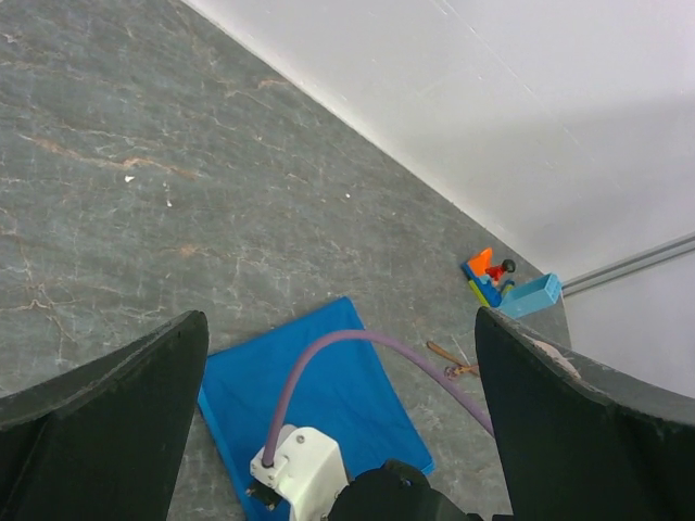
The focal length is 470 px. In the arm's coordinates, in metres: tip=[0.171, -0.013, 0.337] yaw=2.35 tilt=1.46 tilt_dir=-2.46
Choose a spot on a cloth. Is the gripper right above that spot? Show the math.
Cloth: pixel (345, 402)
Spot straight below the gripper: (83, 455)
Error right in the image ≈ 0.268 m
Error up in the image ≈ 0.084 m
Image right, in the arm's axes = (cos(yaw), sin(yaw)) = (cos(2.35), sin(2.35)) = (-0.703, 0.711)
Image up, in the arm's axes = (-sin(yaw), cos(yaw)) = (-0.711, -0.703)
Move = error right × image right + error up × image up = 0.268 × (-0.703, 0.711) + 0.084 × (-0.711, -0.703) = (-0.248, 0.131) m
Target = tip + move = (0.171, -0.013) + (-0.248, 0.131) = (-0.077, 0.118) m
Length of the move = √((-0.248)² + 0.131²) = 0.280 m
Lined up (within 0.02 m)? 0.280 ≥ 0.02, so no
